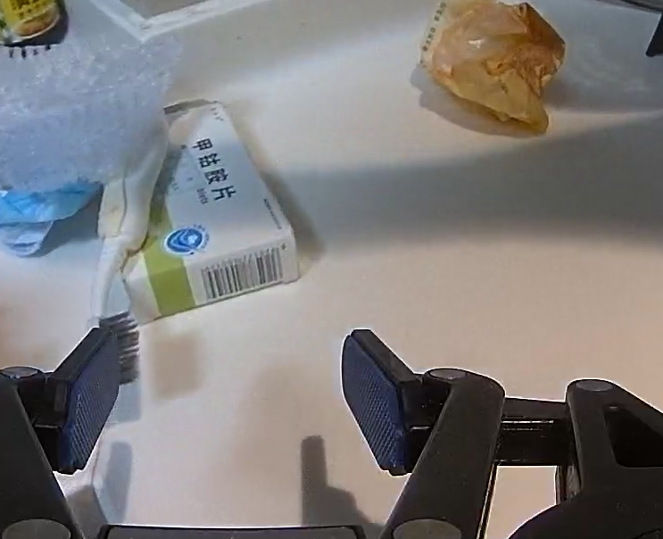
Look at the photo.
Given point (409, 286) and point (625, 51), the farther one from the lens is point (625, 51).
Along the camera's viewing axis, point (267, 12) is 39.1 cm out.
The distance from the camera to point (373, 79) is 41.4 cm.
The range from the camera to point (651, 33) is 46.0 cm.
